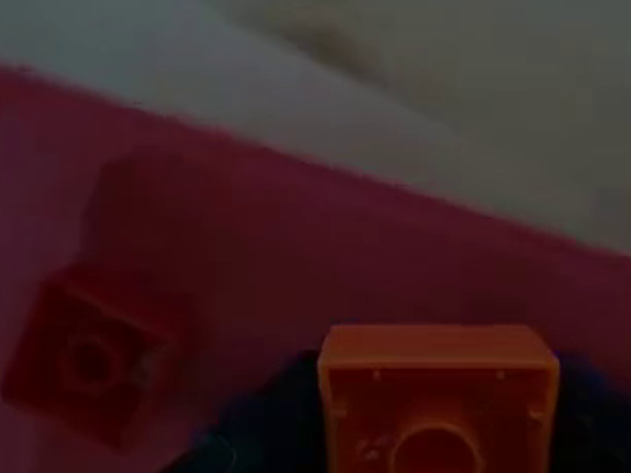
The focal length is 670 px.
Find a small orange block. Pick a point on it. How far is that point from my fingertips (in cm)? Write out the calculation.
Where the fingertips would meet: pixel (433, 377), depth ≈ 10.9 cm
Small orange block: pixel (437, 392), depth ≈ 8.9 cm
Ahead = object depth − fingertip depth = 8.9 − 10.9 = -2.0 cm
Right of the fingertips ≈ -0.1 cm
Down from the fingertips ≈ -0.1 cm
Straight-line distance = √(ahead² + right² + down²) = √((-2.0)² + (-0.1)² + (-0.1)²) = 2.0 cm
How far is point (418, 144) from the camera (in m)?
0.16
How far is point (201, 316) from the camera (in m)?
0.17
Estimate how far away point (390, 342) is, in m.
0.10
